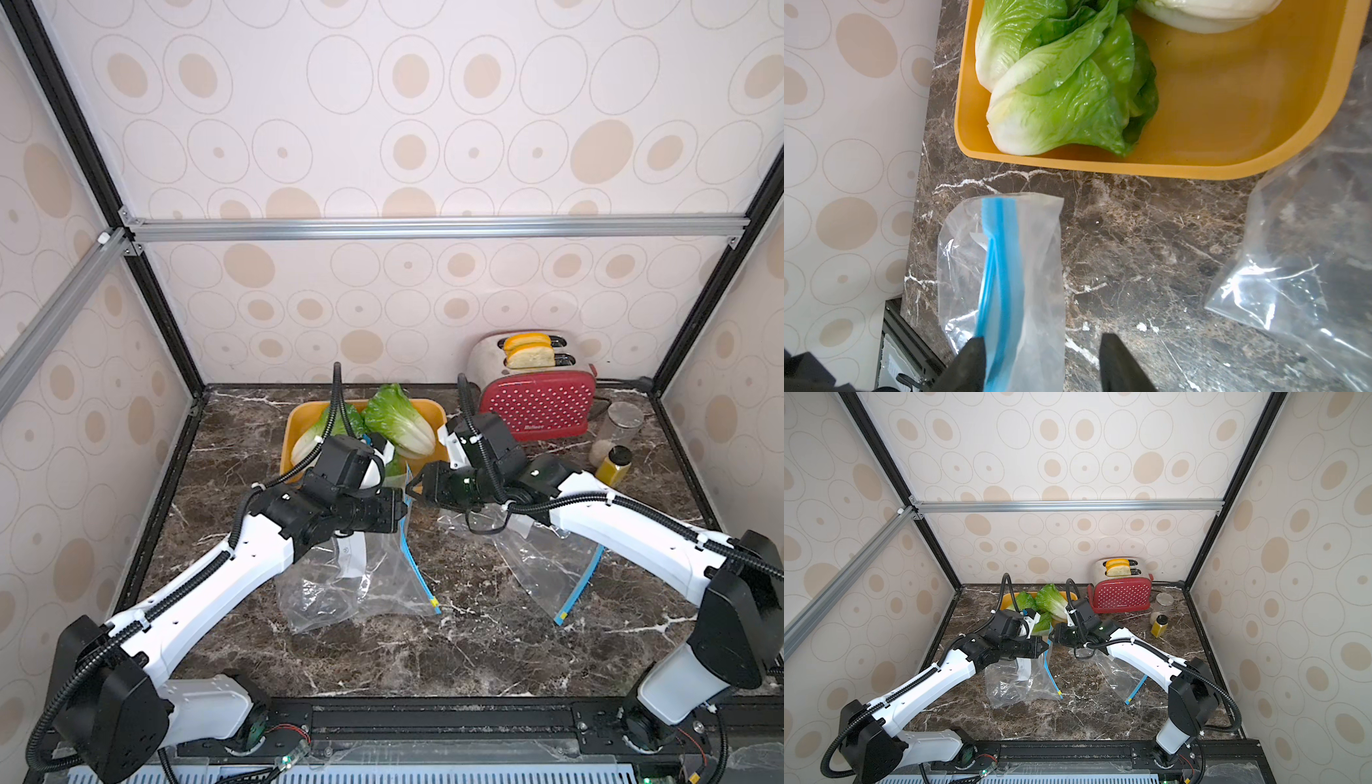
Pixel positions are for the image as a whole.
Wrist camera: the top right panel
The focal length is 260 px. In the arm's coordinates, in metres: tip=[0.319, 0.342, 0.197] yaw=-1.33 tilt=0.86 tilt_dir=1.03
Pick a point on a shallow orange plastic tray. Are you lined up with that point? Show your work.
Shallow orange plastic tray: at (1232, 114)
Going straight down, the gripper lands at: (1171, 278)
Offset right in the image ≈ 0.053 m
Offset up in the image ≈ 0.129 m
Image right, in the arm's axes = (cos(yaw), sin(yaw)) = (cos(-1.33), sin(-1.33)) = (0.238, -0.971)
Image up, in the arm's axes = (-sin(yaw), cos(yaw)) = (0.971, 0.238)
Move = offset right × image right + offset up × image up = 0.053 × (0.238, -0.971) + 0.129 × (0.971, 0.238) = (0.138, -0.021) m
New position = tip + move = (0.319, 0.342) + (0.138, -0.021) = (0.457, 0.321) m
Distance to move = √(0.138² + (-0.021)²) = 0.140 m
Lined up (within 0.02 m)? 0.140 ≥ 0.02, so no
